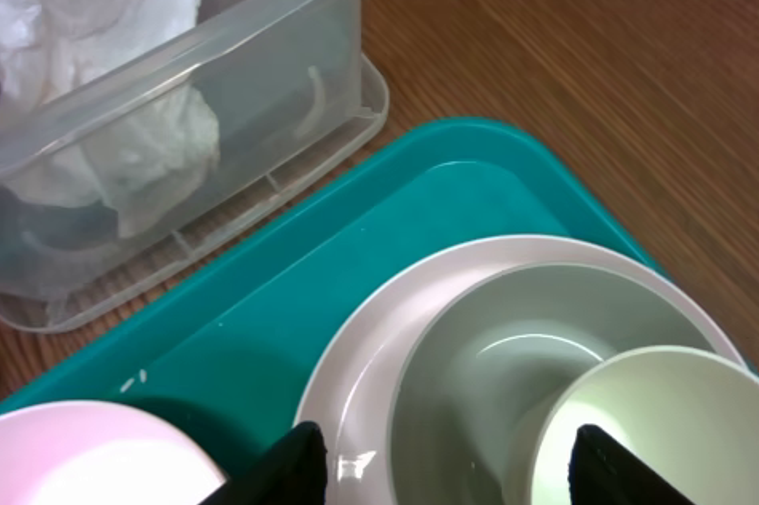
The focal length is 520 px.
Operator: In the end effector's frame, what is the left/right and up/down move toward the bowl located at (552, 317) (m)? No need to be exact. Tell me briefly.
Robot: It's 0.04 m right and 0.03 m down.
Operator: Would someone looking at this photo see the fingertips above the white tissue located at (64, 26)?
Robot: No.
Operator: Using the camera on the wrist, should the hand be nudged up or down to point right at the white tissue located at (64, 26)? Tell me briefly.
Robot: Needs to go up.
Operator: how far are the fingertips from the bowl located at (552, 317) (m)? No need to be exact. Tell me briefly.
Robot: It measures 0.12 m.
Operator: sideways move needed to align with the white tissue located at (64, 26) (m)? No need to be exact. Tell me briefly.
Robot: 0.16 m left or so.
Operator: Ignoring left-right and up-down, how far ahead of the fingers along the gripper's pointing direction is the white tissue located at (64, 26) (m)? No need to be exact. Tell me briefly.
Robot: It's 0.16 m.
